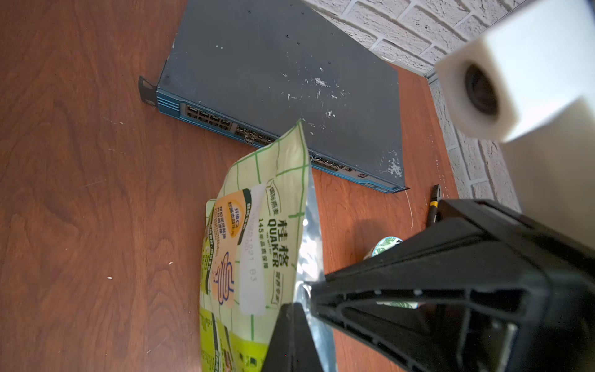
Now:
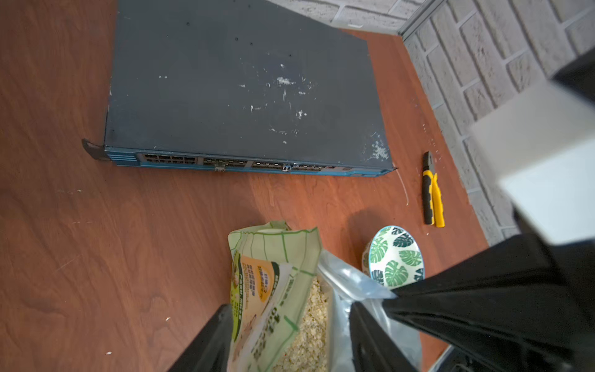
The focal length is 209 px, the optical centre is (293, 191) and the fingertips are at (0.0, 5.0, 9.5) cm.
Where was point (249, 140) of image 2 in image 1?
[280, 121]
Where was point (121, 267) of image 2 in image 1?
[140, 202]
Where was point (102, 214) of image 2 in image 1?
[135, 149]
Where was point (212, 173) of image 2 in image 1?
[240, 144]
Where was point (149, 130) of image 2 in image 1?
[198, 86]
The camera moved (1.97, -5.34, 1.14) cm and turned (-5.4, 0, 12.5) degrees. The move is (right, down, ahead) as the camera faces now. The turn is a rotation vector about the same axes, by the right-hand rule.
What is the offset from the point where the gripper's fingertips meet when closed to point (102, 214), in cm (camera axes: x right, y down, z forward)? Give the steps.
In image 1: (135, 149)
Lens distortion: small, but non-square pixels can throw off triangulation
Estimated depth ≈ 24.2 cm
Right of the camera ≈ -22.2 cm
Down from the camera ≈ 2.5 cm
From the fingertips = (right, down, depth) - fingertips = (-22.2, 2.5, 24.2) - (0.0, 5.0, 9.5) = (-22.2, -2.5, 14.7) cm
Between the fingers? no
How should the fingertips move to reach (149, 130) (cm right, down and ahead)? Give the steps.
In image 1: (198, 86)
Lens distortion: small, but non-square pixels can throw off triangulation
Estimated depth ≈ 24.4 cm
Right of the camera ≈ -16.8 cm
Down from the camera ≈ -6.7 cm
From the fingertips = (right, down, depth) - fingertips = (-16.8, -6.7, 24.4) - (0.0, 5.0, 9.5) = (-16.8, -11.7, 14.9) cm
Between the fingers? no
